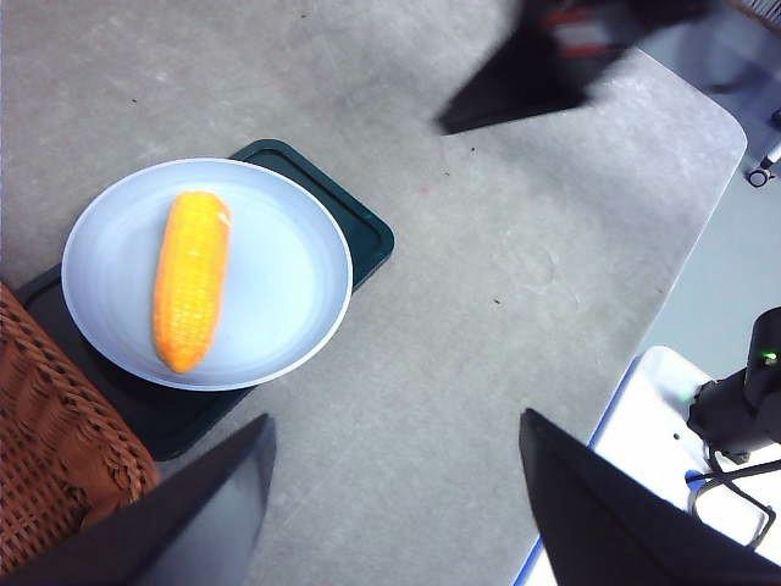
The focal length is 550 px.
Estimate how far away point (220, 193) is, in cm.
46.3
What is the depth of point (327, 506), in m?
0.378
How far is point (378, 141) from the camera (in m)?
0.570
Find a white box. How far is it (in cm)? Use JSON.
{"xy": [685, 452], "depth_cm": 47.3}
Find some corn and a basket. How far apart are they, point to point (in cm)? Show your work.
Corn: at (192, 277), depth: about 38.7 cm
Basket: at (50, 427), depth: about 32.4 cm
Difference in the image plane: about 10.7 cm
Depth difference = 38.7 - 32.4 = 6.3 cm
Total distance = sqrt(difference in the image plane^2 + depth difference^2) = sqrt(10.7^2 + 6.3^2) = 12.4 cm
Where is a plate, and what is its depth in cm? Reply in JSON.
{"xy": [286, 275], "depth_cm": 45.3}
